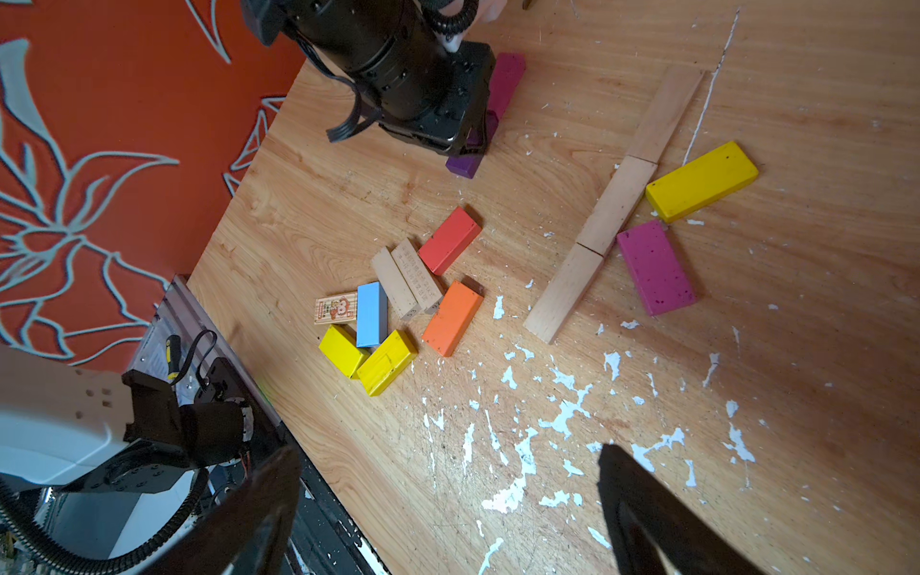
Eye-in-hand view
Which direction in the image, down or up, should the yellow block at column 720, row 172 be moved toward the purple block at column 662, row 284?
down
Do the gripper's fingertips sit more than 50cm away from the red block at column 458, row 230, measured in a straight line?
no
When the purple block at column 662, row 284 is moved to the red block at column 458, row 230, does it go right or left in the photo?
left
is the yellow block at column 720, row 172 on the right or left of the robot hand in this shot?
right
